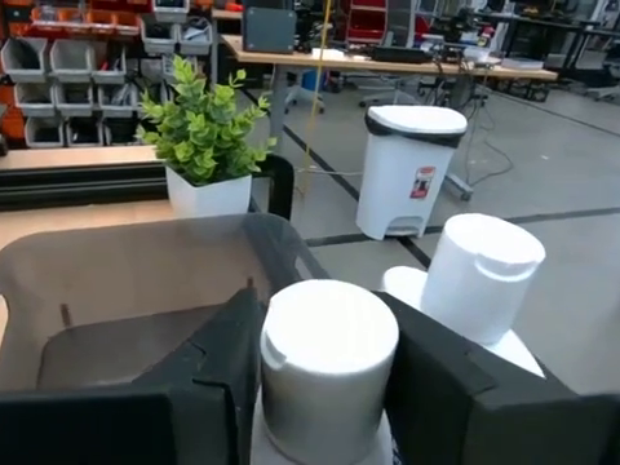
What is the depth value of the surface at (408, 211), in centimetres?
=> The depth is 206.4 cm.
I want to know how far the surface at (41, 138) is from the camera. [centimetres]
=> The depth is 184.4 cm.
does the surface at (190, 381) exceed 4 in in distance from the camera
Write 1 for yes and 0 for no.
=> 0
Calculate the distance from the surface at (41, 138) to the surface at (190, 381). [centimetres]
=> I get 221.7 cm.
